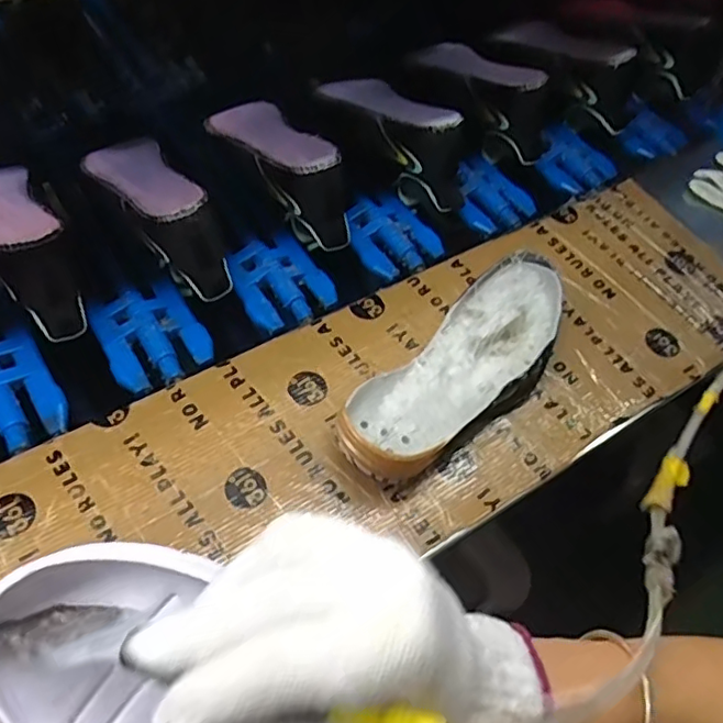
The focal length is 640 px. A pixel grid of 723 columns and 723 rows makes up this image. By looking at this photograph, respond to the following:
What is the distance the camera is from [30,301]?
0.54 metres

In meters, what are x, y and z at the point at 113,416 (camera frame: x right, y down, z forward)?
(-0.202, 0.045, 0.517)

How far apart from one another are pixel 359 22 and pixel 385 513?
94.1cm

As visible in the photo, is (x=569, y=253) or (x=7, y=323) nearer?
(x=7, y=323)

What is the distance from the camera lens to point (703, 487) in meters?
0.90

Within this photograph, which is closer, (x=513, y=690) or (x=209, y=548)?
(x=513, y=690)

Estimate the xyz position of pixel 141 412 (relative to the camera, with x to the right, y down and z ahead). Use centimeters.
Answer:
(-18.1, 4.2, 52.4)

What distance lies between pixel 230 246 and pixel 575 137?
1.570 ft

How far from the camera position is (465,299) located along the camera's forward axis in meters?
0.58

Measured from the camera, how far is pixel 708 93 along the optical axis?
0.89 metres

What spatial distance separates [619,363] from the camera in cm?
60.3

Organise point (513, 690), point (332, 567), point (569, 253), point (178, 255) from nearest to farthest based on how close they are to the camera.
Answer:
point (332, 567), point (513, 690), point (178, 255), point (569, 253)

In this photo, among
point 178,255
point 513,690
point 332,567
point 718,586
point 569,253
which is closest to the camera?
point 332,567

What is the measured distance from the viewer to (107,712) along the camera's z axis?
0.26m

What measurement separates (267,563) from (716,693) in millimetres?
223

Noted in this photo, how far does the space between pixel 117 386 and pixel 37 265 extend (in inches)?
4.96

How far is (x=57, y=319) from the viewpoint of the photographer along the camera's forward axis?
21.60 inches

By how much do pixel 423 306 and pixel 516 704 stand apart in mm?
407

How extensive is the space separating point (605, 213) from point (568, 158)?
13.7cm

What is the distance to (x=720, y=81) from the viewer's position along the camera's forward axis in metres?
0.86

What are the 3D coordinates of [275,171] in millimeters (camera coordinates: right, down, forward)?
(-85, -187, 629)

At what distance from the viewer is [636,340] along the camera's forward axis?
0.62 metres

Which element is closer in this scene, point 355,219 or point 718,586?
point 355,219
